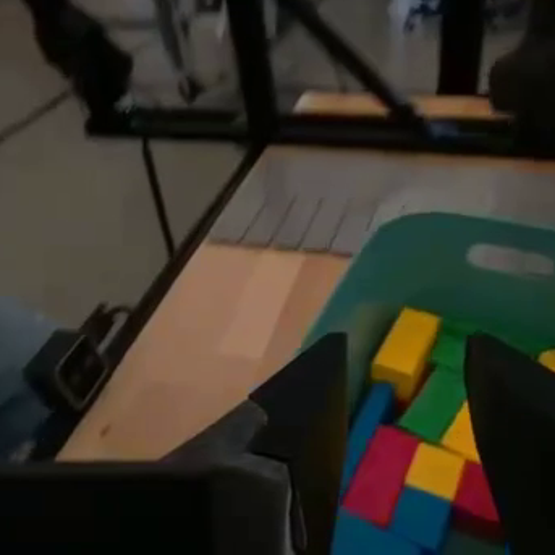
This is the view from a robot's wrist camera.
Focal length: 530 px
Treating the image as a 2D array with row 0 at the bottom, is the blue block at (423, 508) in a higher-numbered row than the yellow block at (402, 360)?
No.
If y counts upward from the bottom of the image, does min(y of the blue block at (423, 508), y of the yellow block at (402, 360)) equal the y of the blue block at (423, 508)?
Yes.
